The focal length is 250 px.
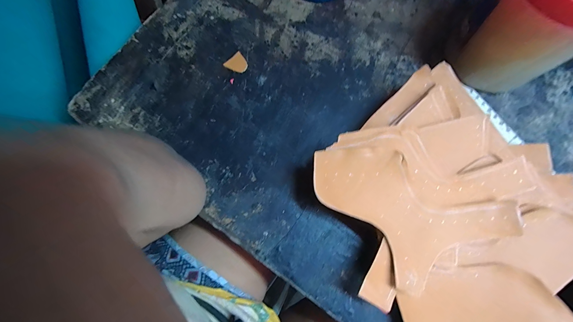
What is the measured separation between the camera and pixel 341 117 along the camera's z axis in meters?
0.307

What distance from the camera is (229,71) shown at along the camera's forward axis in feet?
1.069

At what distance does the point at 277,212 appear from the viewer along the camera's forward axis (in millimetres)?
282

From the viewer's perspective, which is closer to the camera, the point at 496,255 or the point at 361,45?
the point at 496,255

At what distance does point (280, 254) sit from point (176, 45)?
0.304 m

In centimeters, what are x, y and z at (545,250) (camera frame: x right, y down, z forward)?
(24.5, 8.5, 23.3)

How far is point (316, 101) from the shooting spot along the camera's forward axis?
1.029 feet

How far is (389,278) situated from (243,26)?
354mm

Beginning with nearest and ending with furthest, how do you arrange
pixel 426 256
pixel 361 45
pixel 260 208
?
pixel 426 256 → pixel 260 208 → pixel 361 45

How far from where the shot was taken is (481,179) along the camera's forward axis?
0.242 m

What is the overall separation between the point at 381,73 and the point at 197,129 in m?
0.248

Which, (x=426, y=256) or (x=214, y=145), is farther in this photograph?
(x=214, y=145)

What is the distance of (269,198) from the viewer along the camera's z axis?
28.5 cm

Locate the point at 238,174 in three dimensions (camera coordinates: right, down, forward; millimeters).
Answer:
(-56, 16, 292)

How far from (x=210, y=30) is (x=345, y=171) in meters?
0.269

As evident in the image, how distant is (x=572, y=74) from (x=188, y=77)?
493 mm

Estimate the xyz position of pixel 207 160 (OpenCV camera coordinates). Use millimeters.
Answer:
(-95, 0, 296)

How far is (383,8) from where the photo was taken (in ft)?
1.131

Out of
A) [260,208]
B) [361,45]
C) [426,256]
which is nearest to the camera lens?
[426,256]

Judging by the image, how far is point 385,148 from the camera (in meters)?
0.241

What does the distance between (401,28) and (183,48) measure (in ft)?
0.981

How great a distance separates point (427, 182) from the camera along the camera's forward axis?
0.792 feet

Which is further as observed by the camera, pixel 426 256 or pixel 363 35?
pixel 363 35
